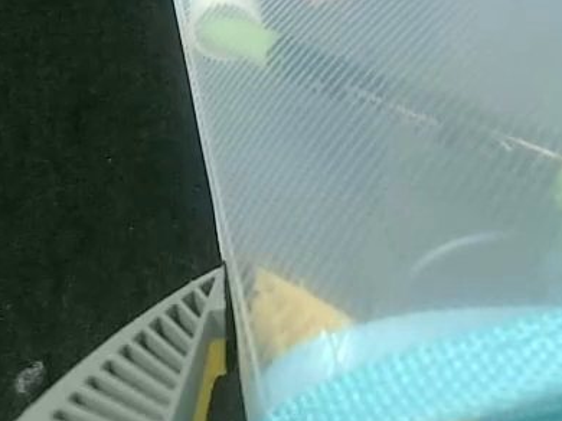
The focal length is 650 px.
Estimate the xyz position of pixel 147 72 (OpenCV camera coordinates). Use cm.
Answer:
(-5.8, -6.0, 28.8)

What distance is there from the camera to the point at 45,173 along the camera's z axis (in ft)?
0.932

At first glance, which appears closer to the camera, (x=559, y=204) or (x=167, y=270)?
(x=559, y=204)

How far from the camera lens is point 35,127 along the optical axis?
28.6 cm

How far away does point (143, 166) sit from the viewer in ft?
0.931

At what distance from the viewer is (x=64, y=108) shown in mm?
287

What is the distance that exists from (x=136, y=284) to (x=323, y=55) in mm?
130

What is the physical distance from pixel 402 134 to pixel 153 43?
0.486 ft

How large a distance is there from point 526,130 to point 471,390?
0.117 metres

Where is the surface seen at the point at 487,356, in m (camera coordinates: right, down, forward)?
(0.027, 0.019, 0.085)

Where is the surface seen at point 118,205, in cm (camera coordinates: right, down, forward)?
(-6.9, -0.2, 28.2)

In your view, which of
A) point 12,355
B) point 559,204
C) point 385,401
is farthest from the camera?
point 12,355

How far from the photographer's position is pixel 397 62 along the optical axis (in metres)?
0.202

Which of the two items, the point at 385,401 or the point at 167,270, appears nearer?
the point at 385,401

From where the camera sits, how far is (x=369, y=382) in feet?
0.272

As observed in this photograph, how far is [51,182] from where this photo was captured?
28.4 cm

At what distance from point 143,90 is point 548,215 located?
18.6 cm

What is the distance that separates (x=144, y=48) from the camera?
289 millimetres

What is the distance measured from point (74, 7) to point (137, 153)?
71 mm

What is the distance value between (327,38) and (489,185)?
7.6cm

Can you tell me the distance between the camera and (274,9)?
22.3 cm

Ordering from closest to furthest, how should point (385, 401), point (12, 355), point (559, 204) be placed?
point (385, 401)
point (559, 204)
point (12, 355)

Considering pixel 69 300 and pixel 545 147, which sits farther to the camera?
pixel 69 300
